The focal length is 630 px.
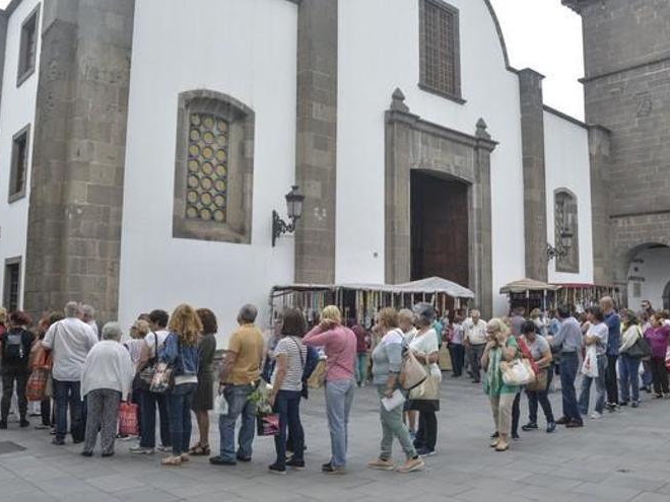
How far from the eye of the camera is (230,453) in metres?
6.53

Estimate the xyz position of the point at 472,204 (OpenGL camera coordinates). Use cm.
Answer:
(418, 142, -1934)

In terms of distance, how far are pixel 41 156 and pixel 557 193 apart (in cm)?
1731

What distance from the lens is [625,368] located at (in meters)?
10.6

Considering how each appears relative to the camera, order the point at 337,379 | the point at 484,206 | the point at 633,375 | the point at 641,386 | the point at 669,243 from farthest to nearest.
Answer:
the point at 669,243
the point at 484,206
the point at 641,386
the point at 633,375
the point at 337,379

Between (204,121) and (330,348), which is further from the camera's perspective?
(204,121)

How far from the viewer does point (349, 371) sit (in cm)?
650

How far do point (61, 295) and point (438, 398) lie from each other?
24.2ft

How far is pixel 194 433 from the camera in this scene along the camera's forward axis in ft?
27.0

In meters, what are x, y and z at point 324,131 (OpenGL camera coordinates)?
(-0.26, 2.85, -15.02)

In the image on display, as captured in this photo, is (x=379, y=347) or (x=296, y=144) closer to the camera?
(x=379, y=347)

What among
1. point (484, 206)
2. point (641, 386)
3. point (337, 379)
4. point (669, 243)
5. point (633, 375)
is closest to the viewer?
point (337, 379)

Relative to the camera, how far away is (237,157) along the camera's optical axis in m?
14.0

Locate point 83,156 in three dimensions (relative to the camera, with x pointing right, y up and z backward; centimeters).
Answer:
(-465, 175, -1159)

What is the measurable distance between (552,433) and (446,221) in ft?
39.4

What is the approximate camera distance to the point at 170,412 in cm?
671

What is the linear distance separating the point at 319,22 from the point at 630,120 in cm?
1581

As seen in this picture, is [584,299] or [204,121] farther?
[584,299]

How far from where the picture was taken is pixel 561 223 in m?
23.0

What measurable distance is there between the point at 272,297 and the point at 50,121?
5.70 metres

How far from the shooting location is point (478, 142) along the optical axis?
64.1 feet

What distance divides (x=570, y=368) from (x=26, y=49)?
13.8 metres

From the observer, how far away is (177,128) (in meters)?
12.9
